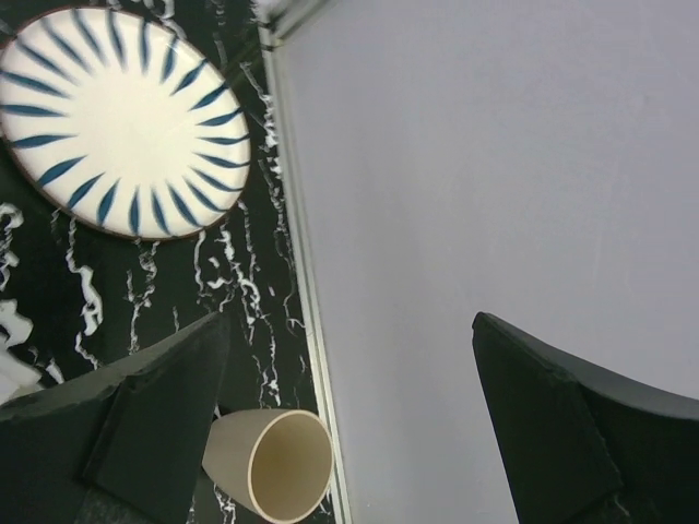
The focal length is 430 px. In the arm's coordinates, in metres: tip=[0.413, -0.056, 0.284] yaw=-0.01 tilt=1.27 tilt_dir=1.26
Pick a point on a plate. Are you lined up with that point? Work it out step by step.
Plate: at (122, 124)
Going straight down, the gripper lands at: (118, 362)
Gap right in the image ≈ -0.028 m
Gap up in the image ≈ 0.197 m
Image right, in the arm's axes = (cos(yaw), sin(yaw)) = (cos(-0.01), sin(-0.01)) = (1.000, -0.010)
Image up, in the arm's axes = (-sin(yaw), cos(yaw)) = (0.010, 1.000)
Move = gap right × image right + gap up × image up = -0.028 × (1.000, -0.010) + 0.197 × (0.010, 1.000) = (-0.026, 0.197) m
Goal = tip + move = (0.413, -0.056) + (-0.026, 0.197) = (0.387, 0.141) m
Distance to move = √((-0.026)² + 0.197²) = 0.199 m
Lined up (within 0.02 m)? 0.199 ≥ 0.02, so no
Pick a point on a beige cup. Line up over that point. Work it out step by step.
Beige cup: at (268, 457)
Going straight down, the gripper lands at: (118, 362)
Gap right in the image ≈ 0.120 m
Gap up in the image ≈ -0.079 m
Image right, in the arm's axes = (cos(yaw), sin(yaw)) = (cos(-0.01), sin(-0.01)) = (1.000, -0.010)
Image up, in the arm's axes = (-sin(yaw), cos(yaw)) = (0.010, 1.000)
Move = gap right × image right + gap up × image up = 0.120 × (1.000, -0.010) + (-0.079) × (0.010, 1.000) = (0.119, -0.080) m
Goal = tip + move = (0.413, -0.056) + (0.119, -0.080) = (0.532, -0.136) m
Distance to move = √(0.119² + (-0.080)²) = 0.143 m
Lined up already (within 0.02 m)? 0.143 ≥ 0.02, so no
